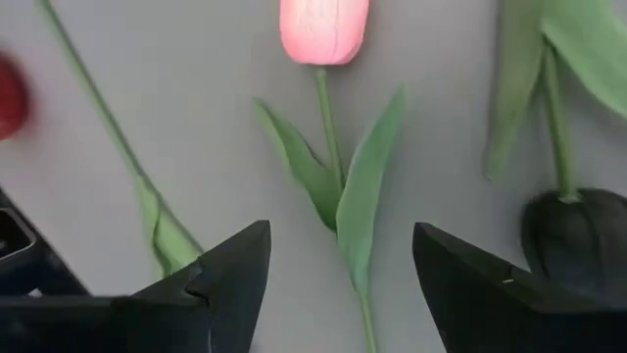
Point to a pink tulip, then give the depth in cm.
(325, 27), 12 cm
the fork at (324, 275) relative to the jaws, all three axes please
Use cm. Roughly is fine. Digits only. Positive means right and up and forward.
no fork visible
